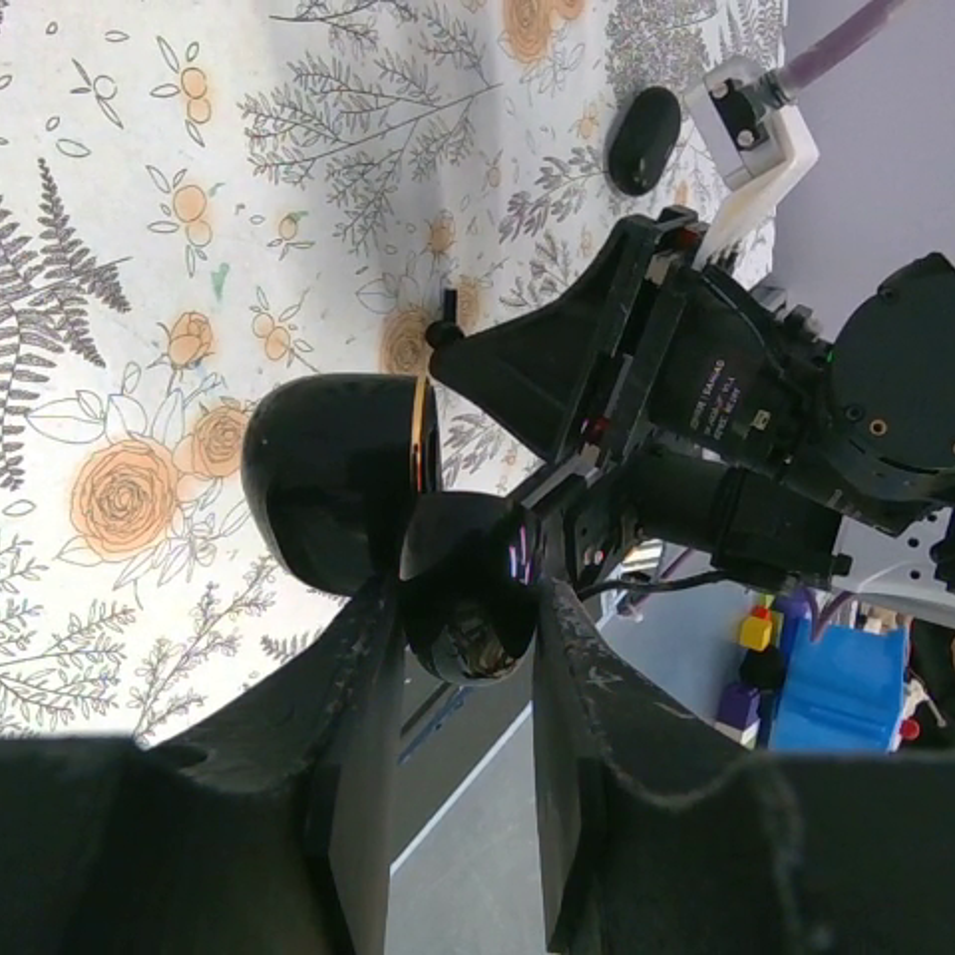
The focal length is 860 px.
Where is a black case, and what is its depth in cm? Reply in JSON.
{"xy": [325, 478], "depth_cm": 12.6}
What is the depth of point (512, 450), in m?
0.475
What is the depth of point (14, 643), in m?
0.262
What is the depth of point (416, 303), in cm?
38.2
